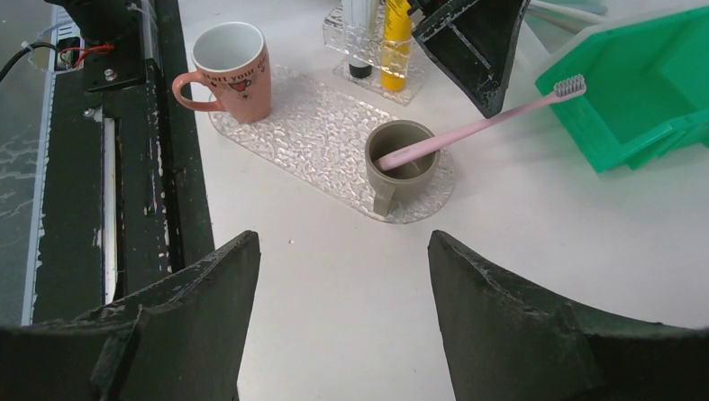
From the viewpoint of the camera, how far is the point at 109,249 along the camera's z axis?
0.357 meters

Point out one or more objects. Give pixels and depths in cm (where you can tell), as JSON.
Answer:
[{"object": "clear patterned tray", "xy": [305, 131]}, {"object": "yellow toothpaste tube", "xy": [398, 32], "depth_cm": 37.0}, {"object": "black rail", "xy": [134, 159], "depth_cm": 40.7}]

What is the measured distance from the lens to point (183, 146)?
425 mm

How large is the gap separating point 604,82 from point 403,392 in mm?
402

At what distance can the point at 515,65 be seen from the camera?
467 mm

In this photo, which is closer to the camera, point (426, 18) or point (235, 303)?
point (235, 303)

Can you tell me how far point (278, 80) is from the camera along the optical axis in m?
0.458

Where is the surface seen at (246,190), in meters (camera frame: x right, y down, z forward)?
(-0.109, -0.010, 0.389)

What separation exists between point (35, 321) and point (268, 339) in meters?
0.201

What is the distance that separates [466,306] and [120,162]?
418 millimetres

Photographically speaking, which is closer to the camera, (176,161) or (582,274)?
(582,274)

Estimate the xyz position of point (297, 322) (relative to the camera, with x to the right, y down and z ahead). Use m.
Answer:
(-0.048, 0.103, 0.330)

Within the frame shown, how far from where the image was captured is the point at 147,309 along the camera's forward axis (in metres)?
0.075

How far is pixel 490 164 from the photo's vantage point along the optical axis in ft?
1.314

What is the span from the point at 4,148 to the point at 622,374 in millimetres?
557

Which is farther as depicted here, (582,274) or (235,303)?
(582,274)

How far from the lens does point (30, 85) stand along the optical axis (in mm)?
456

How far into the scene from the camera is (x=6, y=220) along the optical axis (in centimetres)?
37.2
